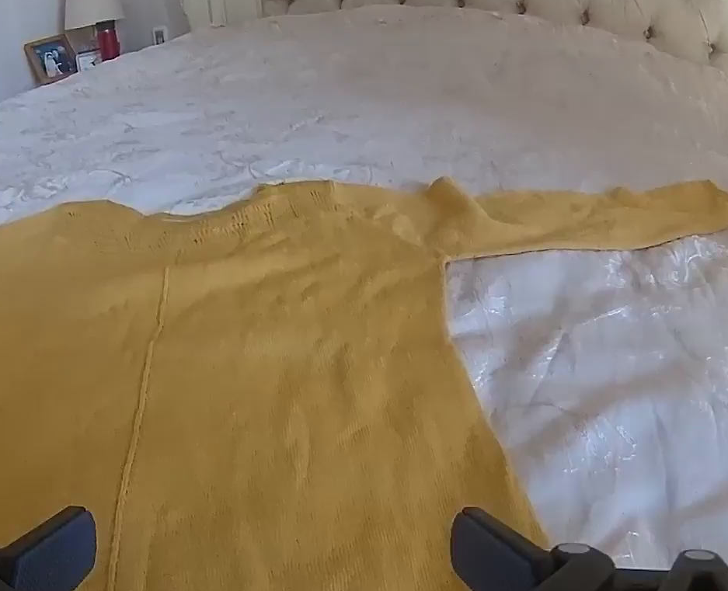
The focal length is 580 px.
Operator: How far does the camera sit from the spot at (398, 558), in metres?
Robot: 0.233
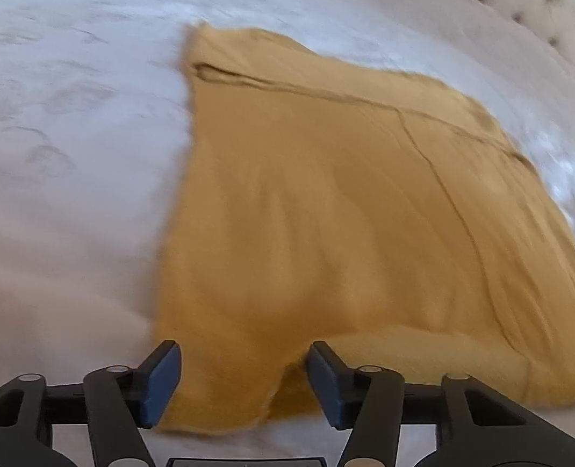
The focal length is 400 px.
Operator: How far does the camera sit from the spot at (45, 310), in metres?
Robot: 0.158
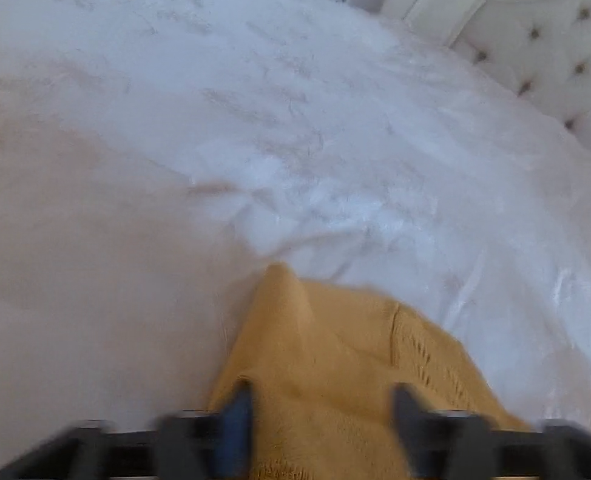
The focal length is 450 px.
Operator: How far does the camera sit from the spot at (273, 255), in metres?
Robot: 0.227
